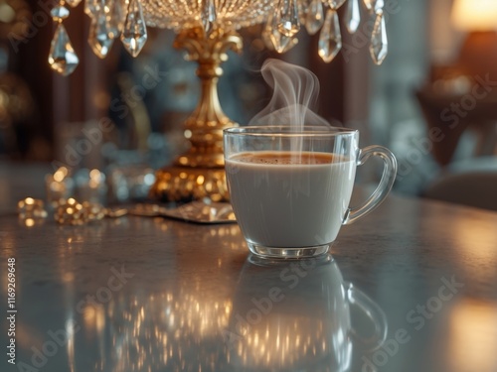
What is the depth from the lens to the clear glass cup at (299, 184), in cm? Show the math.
Opposite edges: (225, 174), (396, 174)
True size across the view ≈ 13.9 cm
Apparent size = 396 − 225 = 171 px
Focal length ≈ 730 px
Distance = focal length × true size ÷ apparent size = 730 × 13.9 ÷ 171 = 59.3 cm
